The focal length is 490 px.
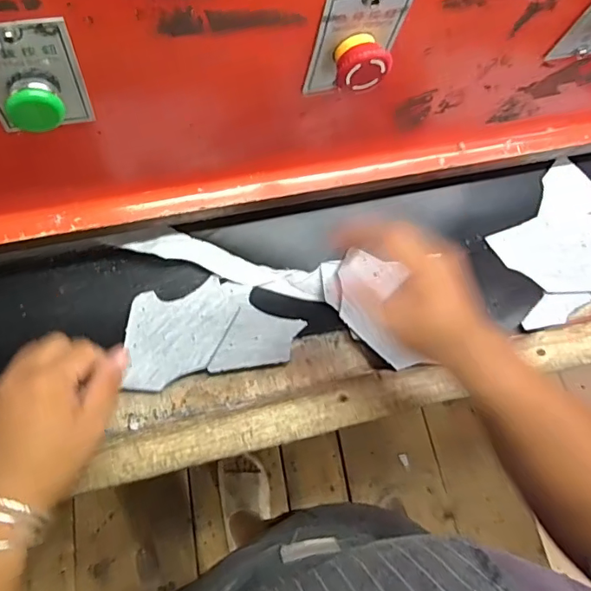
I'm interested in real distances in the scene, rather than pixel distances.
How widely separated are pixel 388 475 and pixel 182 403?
1.006m

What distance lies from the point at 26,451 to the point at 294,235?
31.8cm

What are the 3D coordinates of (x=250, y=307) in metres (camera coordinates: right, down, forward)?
(-0.049, 0.008, 0.509)

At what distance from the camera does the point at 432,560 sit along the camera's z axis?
28.6 centimetres

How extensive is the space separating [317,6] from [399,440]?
1.223 meters

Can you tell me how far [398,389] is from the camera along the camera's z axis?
471mm

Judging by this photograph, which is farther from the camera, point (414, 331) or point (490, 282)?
point (490, 282)

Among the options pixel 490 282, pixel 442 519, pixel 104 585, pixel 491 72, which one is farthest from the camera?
pixel 442 519

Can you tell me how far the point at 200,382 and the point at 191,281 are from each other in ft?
0.347

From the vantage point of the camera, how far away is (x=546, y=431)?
0.374m

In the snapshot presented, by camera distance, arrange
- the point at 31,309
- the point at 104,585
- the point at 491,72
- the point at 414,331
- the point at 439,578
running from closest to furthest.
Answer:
the point at 439,578, the point at 414,331, the point at 491,72, the point at 31,309, the point at 104,585

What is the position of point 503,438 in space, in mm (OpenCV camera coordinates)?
(146, 99, 392)

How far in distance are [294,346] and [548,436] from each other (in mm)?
222

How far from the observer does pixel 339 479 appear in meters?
1.332

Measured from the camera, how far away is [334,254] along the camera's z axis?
1.758ft

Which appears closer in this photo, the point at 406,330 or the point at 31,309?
the point at 406,330

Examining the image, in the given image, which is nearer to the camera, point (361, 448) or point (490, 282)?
point (490, 282)

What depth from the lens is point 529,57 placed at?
400 mm

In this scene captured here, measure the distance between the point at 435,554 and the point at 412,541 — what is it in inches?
0.70

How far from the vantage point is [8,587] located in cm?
29.3

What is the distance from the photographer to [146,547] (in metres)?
1.199

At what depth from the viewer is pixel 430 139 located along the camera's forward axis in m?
0.501

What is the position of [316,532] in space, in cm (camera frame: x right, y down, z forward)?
(1.5, 22.3, 51.7)
